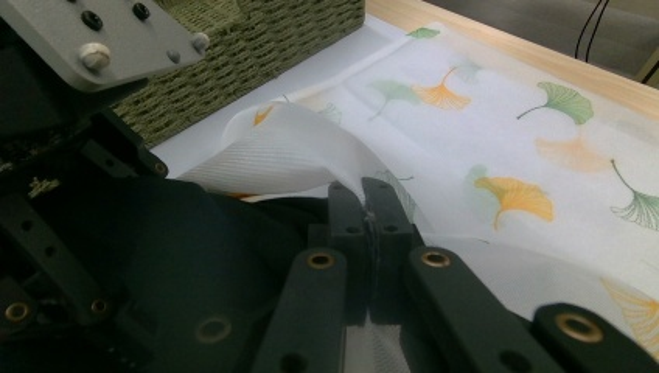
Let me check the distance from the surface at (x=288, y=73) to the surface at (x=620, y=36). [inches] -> 57.6 inches
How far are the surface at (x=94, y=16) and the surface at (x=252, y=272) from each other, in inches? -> 3.1 inches
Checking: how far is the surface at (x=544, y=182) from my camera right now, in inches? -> 10.0 inches
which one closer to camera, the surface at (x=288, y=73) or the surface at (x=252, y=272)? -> the surface at (x=252, y=272)
